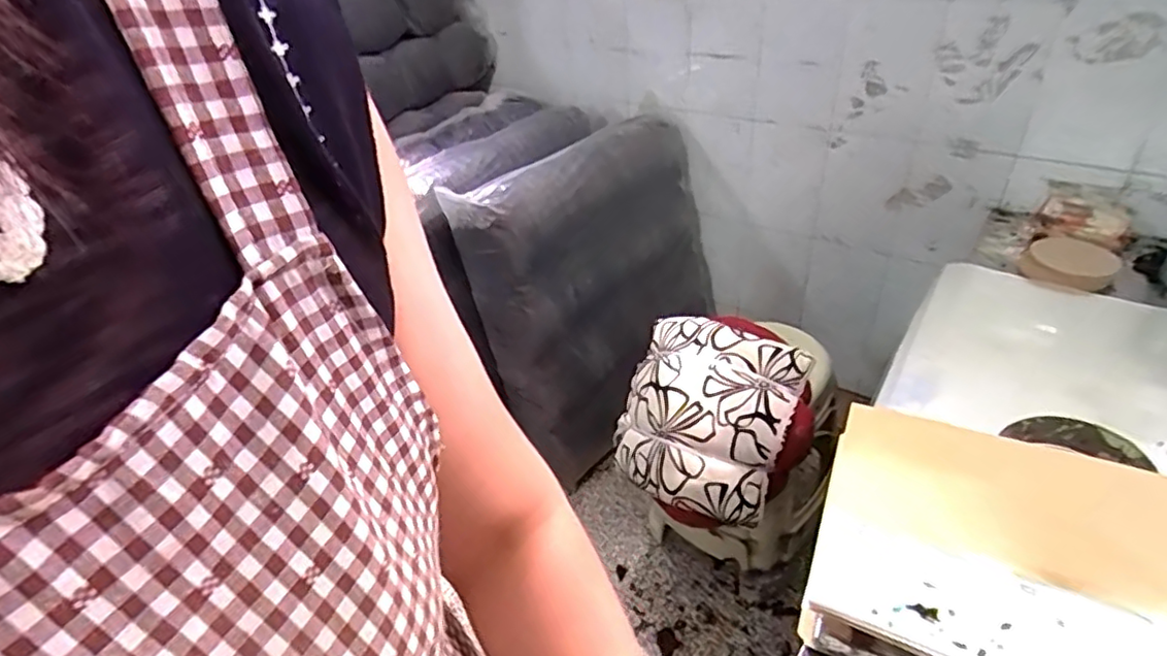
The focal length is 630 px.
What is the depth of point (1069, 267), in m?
1.152
